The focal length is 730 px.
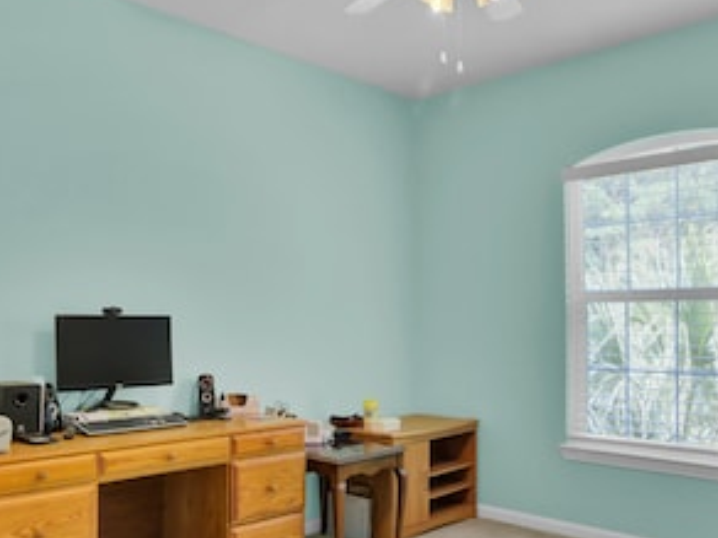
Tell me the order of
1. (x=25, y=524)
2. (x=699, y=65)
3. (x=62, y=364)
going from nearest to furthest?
(x=25, y=524) < (x=62, y=364) < (x=699, y=65)

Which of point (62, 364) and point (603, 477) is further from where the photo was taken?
point (603, 477)

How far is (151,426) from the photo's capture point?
10.0ft

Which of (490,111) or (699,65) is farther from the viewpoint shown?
(490,111)

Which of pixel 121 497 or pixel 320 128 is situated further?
pixel 320 128

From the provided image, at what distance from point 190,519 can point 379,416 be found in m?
1.52

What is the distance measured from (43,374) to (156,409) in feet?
1.63

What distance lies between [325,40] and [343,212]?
1.02 m

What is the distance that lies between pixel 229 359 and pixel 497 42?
2.23 meters

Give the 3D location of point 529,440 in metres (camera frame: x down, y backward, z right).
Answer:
(1.04, -4.30, 1.03)

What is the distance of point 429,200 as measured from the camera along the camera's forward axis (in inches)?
195

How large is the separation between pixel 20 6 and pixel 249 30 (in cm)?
111

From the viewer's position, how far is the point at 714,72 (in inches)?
145

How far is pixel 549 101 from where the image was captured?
4.36 m

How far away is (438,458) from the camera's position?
455cm

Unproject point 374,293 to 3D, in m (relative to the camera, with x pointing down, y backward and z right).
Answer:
(0.17, -4.71, 0.11)

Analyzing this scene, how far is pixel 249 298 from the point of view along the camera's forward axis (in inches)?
158

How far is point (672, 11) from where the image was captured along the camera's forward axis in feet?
11.8

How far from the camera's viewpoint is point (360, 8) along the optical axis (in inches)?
113

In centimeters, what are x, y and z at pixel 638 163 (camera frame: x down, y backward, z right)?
(-56, -396, 151)

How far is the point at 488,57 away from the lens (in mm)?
4276

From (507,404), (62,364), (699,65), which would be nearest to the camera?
(62,364)

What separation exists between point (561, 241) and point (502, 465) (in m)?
1.41
